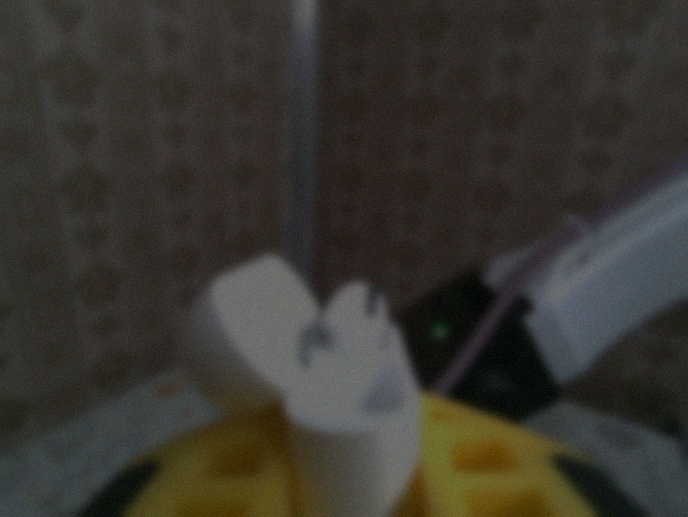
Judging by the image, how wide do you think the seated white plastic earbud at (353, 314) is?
0.013 m
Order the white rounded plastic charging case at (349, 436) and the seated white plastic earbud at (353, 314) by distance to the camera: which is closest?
the white rounded plastic charging case
